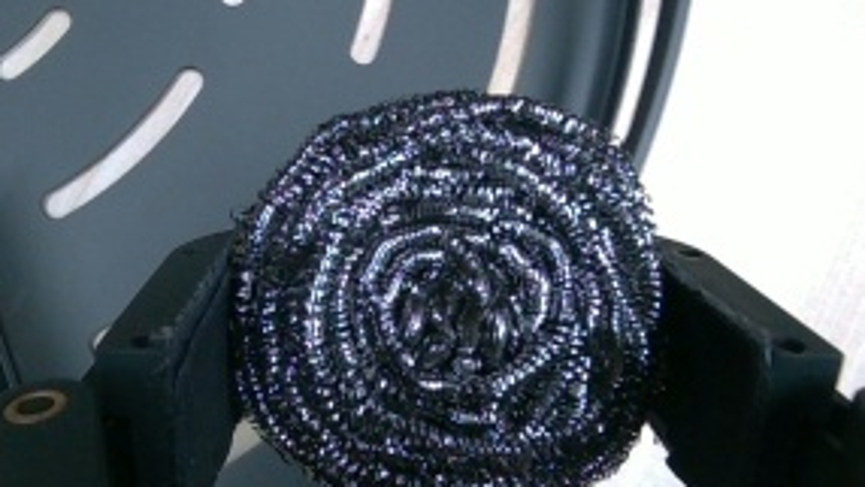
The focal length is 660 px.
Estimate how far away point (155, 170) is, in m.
0.18
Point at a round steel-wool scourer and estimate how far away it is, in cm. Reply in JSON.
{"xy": [449, 261], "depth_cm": 7.6}
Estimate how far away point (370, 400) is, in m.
0.08
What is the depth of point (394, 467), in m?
0.08
